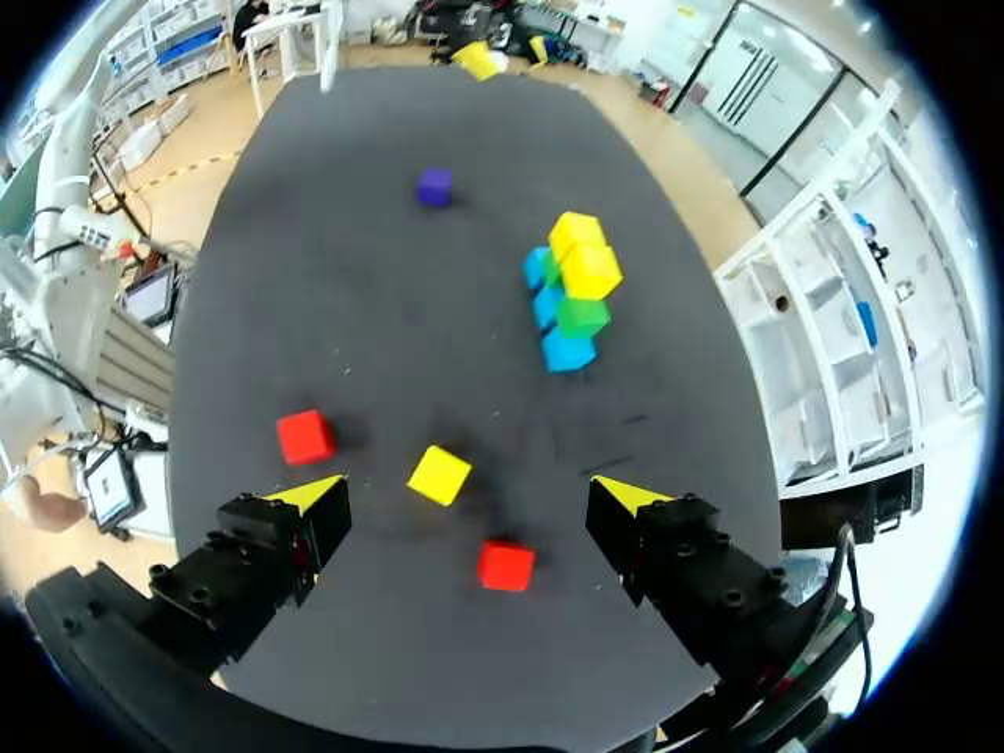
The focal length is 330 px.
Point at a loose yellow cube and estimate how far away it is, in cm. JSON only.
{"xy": [440, 472], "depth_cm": 20.7}
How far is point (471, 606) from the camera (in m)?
0.20
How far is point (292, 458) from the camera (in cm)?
18.8
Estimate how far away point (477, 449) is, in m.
0.25
